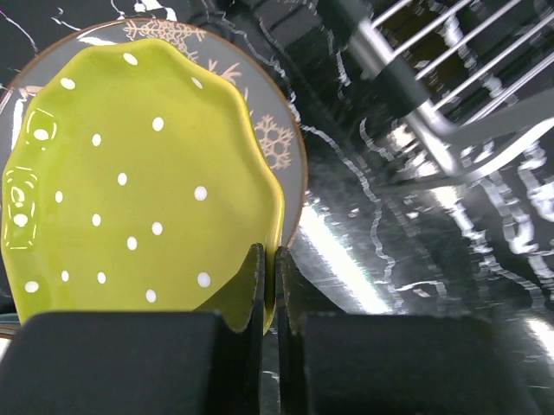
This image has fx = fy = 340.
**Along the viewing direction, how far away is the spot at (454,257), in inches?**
11.1 inches

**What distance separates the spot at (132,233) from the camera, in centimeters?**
18.4 centimeters

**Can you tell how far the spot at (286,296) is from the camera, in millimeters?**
88 millimeters

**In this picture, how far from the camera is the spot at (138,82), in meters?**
0.184 meters

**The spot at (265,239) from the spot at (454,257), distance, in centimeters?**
20.6 centimeters

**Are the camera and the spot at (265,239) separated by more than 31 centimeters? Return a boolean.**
False

